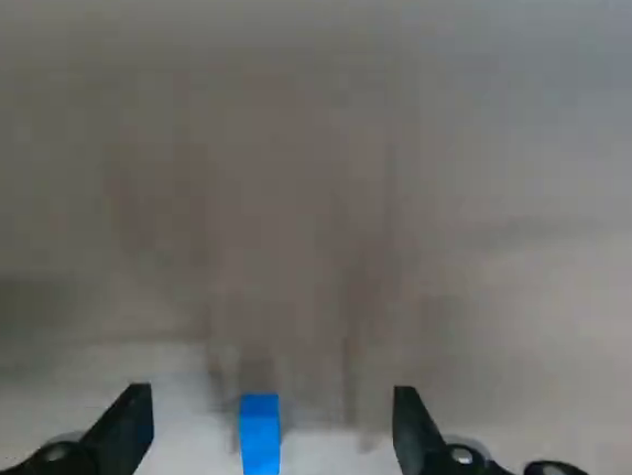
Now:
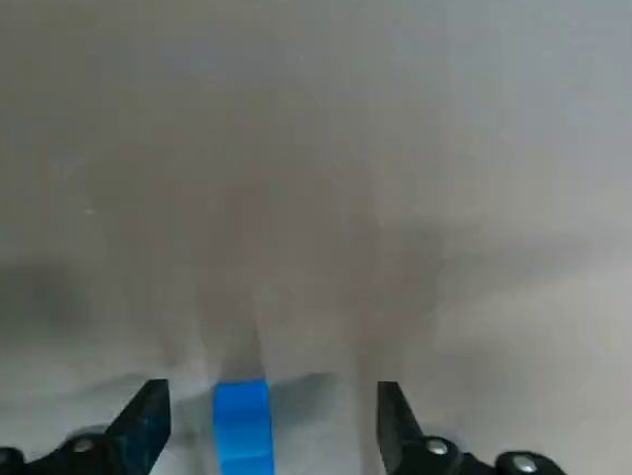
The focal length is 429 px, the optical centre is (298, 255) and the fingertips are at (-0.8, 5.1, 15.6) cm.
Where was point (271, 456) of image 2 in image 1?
[281, 449]
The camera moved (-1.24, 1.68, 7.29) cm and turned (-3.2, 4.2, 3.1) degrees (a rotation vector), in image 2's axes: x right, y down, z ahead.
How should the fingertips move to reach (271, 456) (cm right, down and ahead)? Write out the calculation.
In image 1: (281, 449)
Lens distortion: small
With the camera's turn undone = (281, 449) rotated by (3.2, -4.2, -3.1) degrees = (260, 423)
Parallax in y = 423 - 456 = -33 px
Pixels from centre = 423 - 255 = 168 px
Depth = (focal length * move down - pixels from centre * move ahead) / parallax = (429 * 1.68 - 168 * 7.29) / (-33) = (720.72 - 1224.72) / (-33) = -504 / (-33) = 15.3 cm
Right of the camera = (x - centre x) * depth / focal length = (271 - 298) * 15.3 / 429 = -1.0 cm
Down from the camera = (y - centre y) * depth / focal length = (456 - 255) * 15.3 / 429 = 7.2 cm
From the fingertips = (right, down, depth) - fingertips = (-1.0, 7.2, 15.3) - (-0.8, 5.1, 15.6) = (-0.2, 2.1, -0.3) cm
Between the fingers? no
